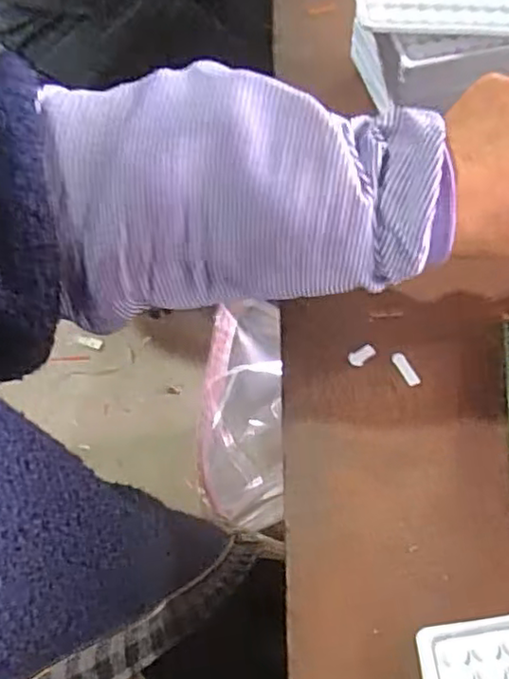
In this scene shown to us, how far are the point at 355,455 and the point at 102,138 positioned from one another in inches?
7.97

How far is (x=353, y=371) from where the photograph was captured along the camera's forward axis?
39.0 cm

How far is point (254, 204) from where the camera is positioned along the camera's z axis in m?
0.297

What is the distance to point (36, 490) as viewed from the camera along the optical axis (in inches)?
10.30

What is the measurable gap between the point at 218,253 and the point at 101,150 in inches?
2.58

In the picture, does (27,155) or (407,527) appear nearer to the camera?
(27,155)

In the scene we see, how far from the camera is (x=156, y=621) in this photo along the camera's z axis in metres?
0.352

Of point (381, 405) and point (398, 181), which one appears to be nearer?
point (398, 181)

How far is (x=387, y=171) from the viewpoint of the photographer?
299mm

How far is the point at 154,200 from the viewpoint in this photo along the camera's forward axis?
0.999 ft

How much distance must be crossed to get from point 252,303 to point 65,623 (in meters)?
0.649

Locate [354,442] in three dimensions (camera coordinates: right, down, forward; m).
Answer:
(0.058, 0.061, 0.363)

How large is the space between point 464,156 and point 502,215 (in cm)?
3.3

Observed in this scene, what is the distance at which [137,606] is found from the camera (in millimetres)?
321

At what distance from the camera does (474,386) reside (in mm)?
381

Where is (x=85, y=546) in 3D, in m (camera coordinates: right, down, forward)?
(-0.073, 0.092, 0.282)

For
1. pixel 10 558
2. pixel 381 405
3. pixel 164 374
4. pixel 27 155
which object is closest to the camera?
pixel 10 558

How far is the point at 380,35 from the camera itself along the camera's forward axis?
0.451 meters

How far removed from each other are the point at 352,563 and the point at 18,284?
213 millimetres

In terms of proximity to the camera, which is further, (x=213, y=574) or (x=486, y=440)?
(x=213, y=574)

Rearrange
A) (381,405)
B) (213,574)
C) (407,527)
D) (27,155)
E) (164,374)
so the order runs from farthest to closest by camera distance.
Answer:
(164,374) → (213,574) → (381,405) → (407,527) → (27,155)

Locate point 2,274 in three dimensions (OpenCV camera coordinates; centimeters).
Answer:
(-11.0, -2.6, 30.9)

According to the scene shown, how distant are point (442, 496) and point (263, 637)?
7.26 inches
